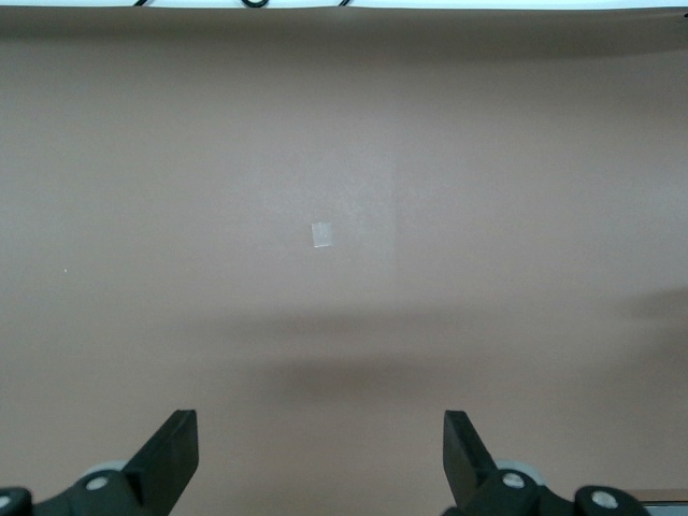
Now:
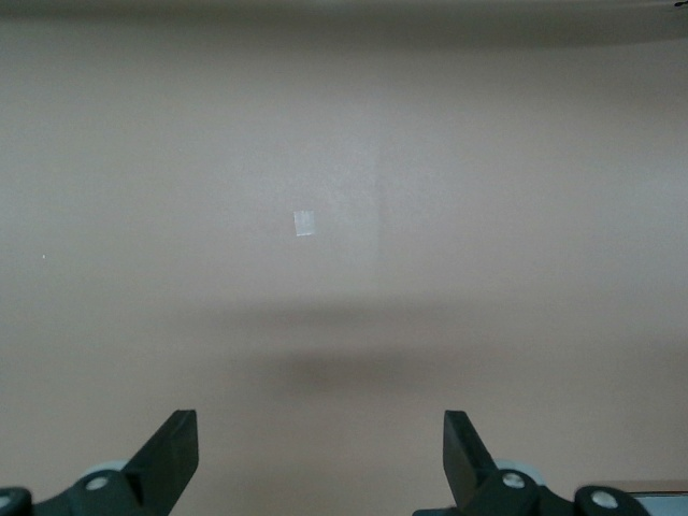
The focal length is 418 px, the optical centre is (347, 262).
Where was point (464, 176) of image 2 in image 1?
[480, 186]
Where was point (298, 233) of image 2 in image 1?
[316, 245]
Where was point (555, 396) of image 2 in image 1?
[574, 404]
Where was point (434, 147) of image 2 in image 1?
[450, 158]
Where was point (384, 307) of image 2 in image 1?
[402, 317]
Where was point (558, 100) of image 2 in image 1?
[571, 110]
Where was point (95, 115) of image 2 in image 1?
[116, 131]
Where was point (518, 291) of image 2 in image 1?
[535, 300]
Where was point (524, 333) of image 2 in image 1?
[541, 342]
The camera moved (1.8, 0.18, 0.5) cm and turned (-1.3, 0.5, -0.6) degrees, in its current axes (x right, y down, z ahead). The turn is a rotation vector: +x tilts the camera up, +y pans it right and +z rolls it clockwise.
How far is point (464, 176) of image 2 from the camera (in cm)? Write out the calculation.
Match in image 1: (480, 186)
Lens distortion: small
With the camera's turn undone = (480, 186) rotated by (1.3, -0.5, 0.6) degrees = (477, 178)
Parallax in x = 477 − 464 = 13 px
Pixels from centre = 477 − 347 = 130 px
Depth = (focal length × move right − pixels from centre × move ahead) ÷ parallax = (418 × 1.8 − 130 × 0.5) ÷ 13 = (752.4 − 65) ÷ 13 = 687.4 ÷ 13 = 52.9 cm
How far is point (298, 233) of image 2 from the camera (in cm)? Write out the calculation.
Match in image 1: (316, 245)
Lens distortion: small
With the camera's turn undone = (316, 245) rotated by (1.3, -0.5, 0.6) degrees = (313, 235)
Parallax in x = 313 − 298 = 15 px
Pixels from centre = 313 − 347 = -34 px
Depth = (focal length × move right − pixels from centre × move ahead) ÷ parallax = (418 × 1.8 − (-34) × 0.5) ÷ 15 = (752.4 − (-17)) ÷ 15 = 769.4 ÷ 15 = 51.3 cm
